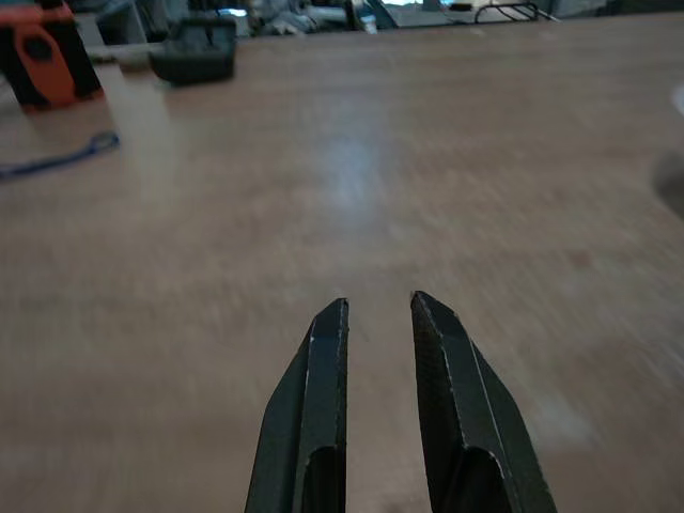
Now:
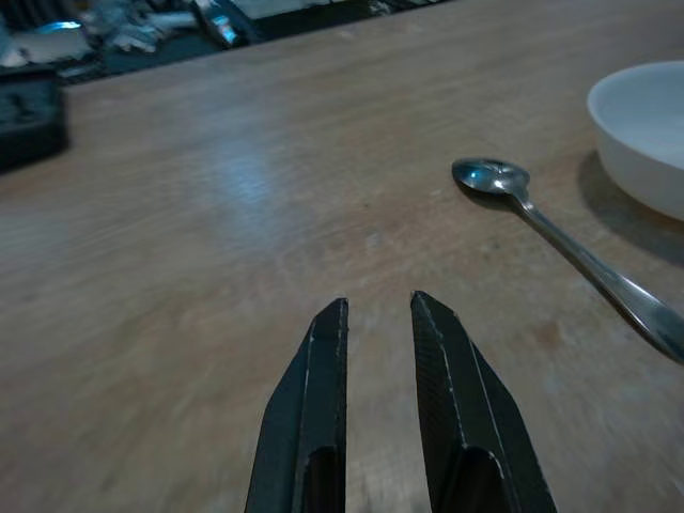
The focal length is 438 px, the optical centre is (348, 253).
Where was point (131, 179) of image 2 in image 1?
[275, 105]
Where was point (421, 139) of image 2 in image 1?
[520, 116]
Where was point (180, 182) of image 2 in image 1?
[311, 112]
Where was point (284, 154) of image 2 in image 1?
[399, 108]
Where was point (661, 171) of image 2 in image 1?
out of view
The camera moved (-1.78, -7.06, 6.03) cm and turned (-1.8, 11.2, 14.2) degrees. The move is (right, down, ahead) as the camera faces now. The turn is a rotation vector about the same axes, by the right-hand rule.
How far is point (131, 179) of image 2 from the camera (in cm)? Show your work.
In image 1: (275, 105)
Lens distortion: small
Without the rotation = (275, 105) rotated by (1.8, -11.2, -14.2) degrees = (143, 115)
Shift in y = 115 − 179 = -64 px
Pixels from centre = 115 − 253 = -138 px
Depth = (focal length × move down − pixels from centre × move ahead) ÷ shift = (438 × (-7.06) − (-138) × 6.03) ÷ (-64) = (-3092.28 − (-832.14)) ÷ (-64) = -2260.14 ÷ (-64) = 35.3 cm
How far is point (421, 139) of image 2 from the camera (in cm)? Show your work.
In image 1: (520, 116)
Lens distortion: small
Without the rotation = (520, 116) rotated by (1.8, -11.2, -14.2) degrees = (391, 81)
Shift in y = 81 − 139 = -58 px
Pixels from centre = 81 − 253 = -172 px
Depth = (focal length × move down − pixels from centre × move ahead) ÷ shift = (438 × (-7.06) − (-172) × 6.03) ÷ (-58) = (-3092.28 − (-1037.16)) ÷ (-58) = -2055.12 ÷ (-58) = 35.4 cm
